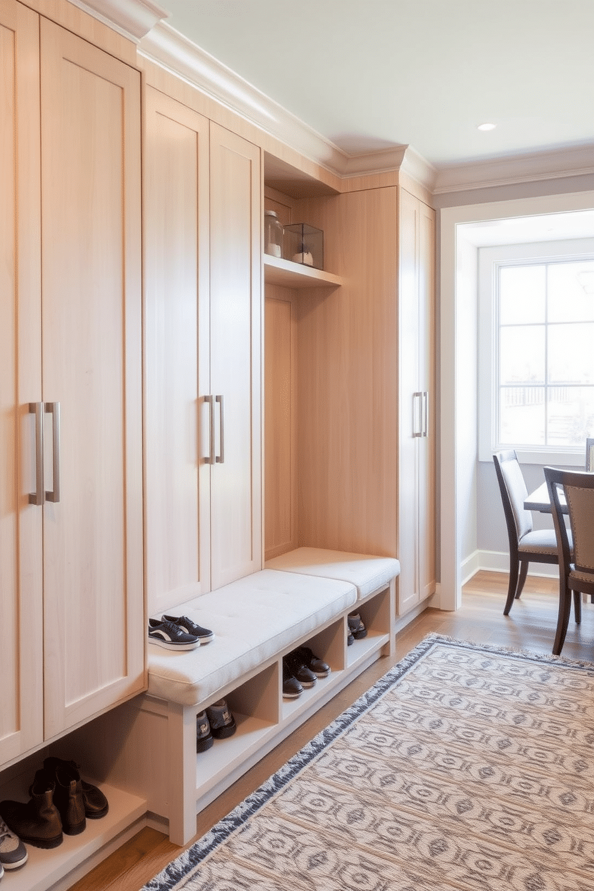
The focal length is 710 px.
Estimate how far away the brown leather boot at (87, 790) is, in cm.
201.6
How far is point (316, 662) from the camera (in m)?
2.986
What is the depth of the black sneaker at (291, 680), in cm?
276.4
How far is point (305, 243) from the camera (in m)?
3.619
